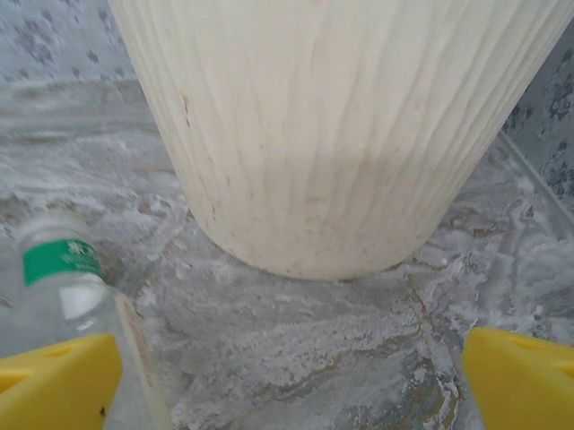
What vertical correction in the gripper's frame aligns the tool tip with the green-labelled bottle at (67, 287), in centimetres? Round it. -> down by 4
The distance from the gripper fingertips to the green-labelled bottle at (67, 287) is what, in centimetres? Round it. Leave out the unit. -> 15
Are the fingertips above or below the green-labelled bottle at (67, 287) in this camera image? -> below
